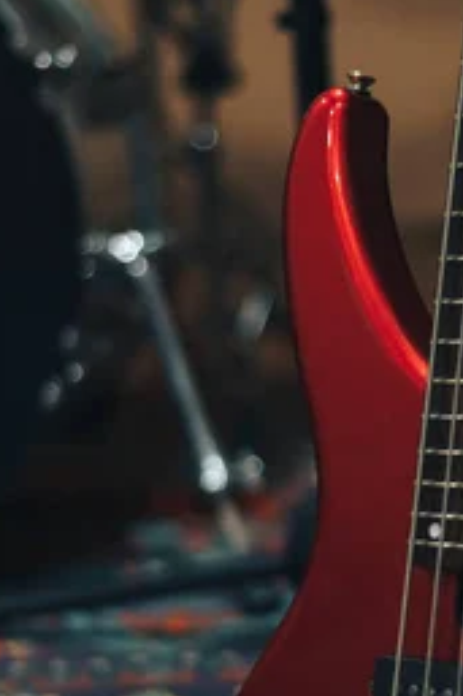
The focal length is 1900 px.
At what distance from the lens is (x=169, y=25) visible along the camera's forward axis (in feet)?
8.06

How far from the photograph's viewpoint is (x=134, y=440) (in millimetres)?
2712

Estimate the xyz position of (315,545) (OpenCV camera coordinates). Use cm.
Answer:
(4, 10, 93)

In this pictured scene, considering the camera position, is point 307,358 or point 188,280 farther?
point 188,280

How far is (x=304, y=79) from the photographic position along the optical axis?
1.43 meters

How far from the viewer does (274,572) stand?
164 cm

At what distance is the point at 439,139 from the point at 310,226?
7.51 ft

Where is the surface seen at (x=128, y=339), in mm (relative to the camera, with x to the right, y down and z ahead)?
(-135, -10, 2505)

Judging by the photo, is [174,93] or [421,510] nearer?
[421,510]

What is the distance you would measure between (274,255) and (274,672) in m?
2.10

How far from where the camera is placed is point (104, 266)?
212 cm

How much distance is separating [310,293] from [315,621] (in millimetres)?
160

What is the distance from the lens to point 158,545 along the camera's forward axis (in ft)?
6.83

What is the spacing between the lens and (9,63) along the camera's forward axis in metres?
1.76

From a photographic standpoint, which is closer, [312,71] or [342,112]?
[342,112]

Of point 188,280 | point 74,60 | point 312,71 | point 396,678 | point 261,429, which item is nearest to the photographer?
point 396,678

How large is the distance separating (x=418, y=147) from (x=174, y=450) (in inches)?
30.5

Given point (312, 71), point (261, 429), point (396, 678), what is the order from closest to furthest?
1. point (396, 678)
2. point (312, 71)
3. point (261, 429)

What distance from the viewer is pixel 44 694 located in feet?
5.16

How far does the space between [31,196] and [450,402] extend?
96 centimetres

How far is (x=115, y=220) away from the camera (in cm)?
311

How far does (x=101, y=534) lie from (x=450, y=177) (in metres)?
1.27

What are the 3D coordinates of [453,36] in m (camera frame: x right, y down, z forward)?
(0.37, -0.52, 3.23)
